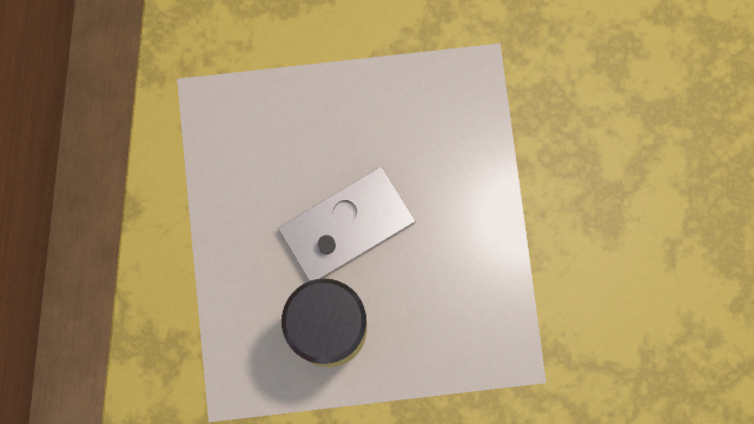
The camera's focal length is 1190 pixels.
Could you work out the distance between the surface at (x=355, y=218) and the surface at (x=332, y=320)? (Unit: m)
0.151
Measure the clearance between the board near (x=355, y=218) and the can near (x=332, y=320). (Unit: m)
0.008
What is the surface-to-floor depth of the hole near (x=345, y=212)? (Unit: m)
0.009
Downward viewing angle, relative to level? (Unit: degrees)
81
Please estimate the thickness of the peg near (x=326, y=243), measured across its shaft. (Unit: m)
0.015
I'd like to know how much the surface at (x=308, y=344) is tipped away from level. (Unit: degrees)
0
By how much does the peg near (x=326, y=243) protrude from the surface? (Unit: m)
0.014
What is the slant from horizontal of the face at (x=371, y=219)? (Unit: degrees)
0
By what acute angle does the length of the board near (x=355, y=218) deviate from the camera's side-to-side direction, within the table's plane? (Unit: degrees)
31
